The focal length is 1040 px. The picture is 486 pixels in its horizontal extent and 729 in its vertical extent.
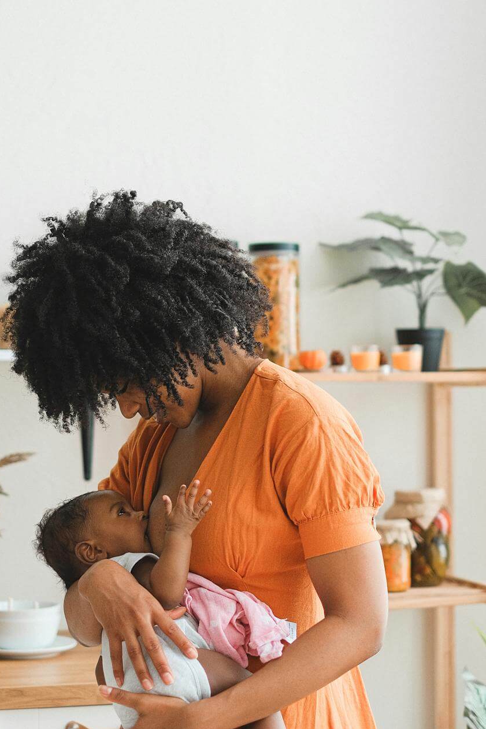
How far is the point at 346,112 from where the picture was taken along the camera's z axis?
270 cm

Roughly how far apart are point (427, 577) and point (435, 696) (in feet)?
1.31

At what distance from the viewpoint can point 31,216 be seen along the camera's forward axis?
2.49 meters

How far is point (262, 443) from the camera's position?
47.8 inches

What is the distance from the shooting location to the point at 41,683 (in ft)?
6.63

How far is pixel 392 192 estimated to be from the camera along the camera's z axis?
2730 millimetres

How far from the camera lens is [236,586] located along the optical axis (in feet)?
4.11

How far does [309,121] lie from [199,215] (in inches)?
15.1

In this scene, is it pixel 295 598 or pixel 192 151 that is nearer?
pixel 295 598

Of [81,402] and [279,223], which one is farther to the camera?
[279,223]

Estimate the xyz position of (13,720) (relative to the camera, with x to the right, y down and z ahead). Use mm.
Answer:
(-440, 683, 1993)

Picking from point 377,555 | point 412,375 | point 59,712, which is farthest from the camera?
point 412,375

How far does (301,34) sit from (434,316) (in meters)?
0.80

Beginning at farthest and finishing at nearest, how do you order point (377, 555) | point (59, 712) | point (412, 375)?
point (412, 375)
point (59, 712)
point (377, 555)

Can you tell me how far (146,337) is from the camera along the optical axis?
4.00 feet

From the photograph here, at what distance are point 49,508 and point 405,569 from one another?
2.78 feet

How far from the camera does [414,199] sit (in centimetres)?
274

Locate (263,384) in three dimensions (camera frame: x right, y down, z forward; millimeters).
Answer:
(25, 24, 1250)

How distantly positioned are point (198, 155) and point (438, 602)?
1228mm

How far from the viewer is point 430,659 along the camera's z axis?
272 centimetres

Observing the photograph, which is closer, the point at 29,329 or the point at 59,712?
the point at 29,329

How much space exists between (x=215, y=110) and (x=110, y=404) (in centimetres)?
144

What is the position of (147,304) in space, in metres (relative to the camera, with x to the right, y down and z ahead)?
(-0.11, -0.07, 1.21)
